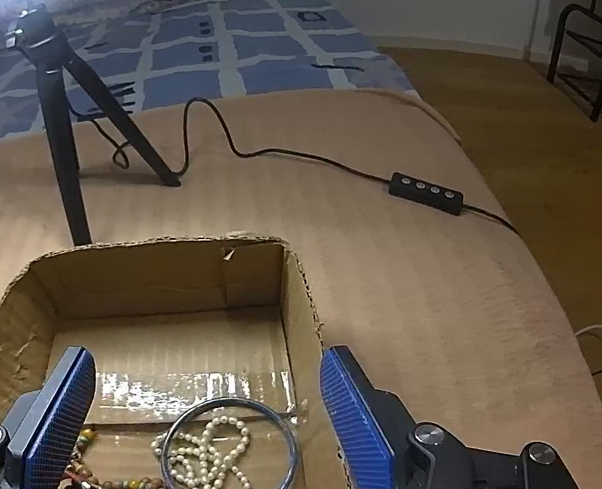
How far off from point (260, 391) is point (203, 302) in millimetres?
69

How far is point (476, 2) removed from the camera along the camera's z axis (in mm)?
1429

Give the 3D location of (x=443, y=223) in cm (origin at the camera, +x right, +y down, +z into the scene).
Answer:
(12.4, -1.8, 34.3)

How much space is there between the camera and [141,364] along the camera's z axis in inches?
9.08

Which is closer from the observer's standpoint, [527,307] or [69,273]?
[69,273]

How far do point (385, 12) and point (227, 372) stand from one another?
158.9 centimetres

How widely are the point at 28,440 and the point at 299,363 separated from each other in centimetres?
16.6

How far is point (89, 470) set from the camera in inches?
7.07

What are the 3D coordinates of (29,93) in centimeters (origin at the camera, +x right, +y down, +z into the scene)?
(-44.3, -26.2, 55.3)

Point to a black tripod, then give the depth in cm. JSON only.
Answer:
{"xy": [62, 113], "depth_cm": 25.6}

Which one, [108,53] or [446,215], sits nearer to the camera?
[446,215]

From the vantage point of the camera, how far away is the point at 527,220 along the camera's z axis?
0.87m

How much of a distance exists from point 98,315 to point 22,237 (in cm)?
14.2

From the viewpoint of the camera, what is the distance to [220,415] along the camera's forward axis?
8.39 inches

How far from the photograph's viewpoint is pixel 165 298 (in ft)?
0.82

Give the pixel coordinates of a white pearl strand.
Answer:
(215, 461)

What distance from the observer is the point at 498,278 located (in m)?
0.30

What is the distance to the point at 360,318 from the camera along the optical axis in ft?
0.90

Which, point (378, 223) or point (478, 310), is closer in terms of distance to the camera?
point (478, 310)
